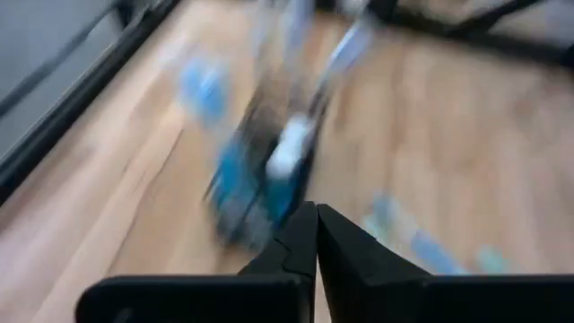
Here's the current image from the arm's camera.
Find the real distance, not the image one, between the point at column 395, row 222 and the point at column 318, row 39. 34.4 centimeters
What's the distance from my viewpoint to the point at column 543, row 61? 53.9 centimeters
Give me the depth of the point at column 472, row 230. 34.9 centimeters
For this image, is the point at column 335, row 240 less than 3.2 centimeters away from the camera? no
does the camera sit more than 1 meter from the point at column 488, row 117 no
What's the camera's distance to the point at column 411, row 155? 39.8 centimeters
